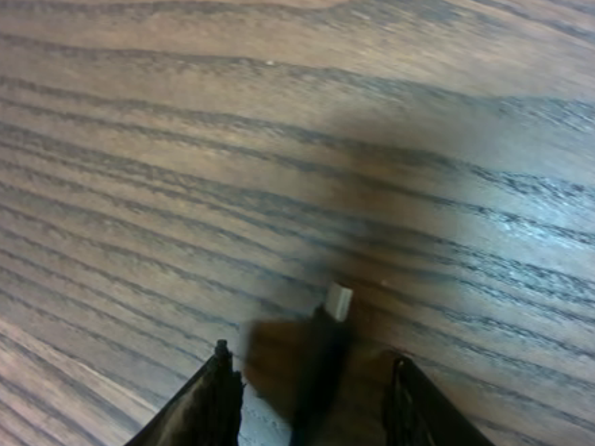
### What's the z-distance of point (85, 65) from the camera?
0.121m

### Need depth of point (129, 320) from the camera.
0.115m

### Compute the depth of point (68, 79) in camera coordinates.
0.122m

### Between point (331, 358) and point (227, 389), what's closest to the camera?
point (227, 389)

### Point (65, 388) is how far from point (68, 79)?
0.083m

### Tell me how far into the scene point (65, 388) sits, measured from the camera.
0.119m

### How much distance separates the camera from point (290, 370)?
0.105m

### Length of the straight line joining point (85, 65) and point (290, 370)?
0.097m

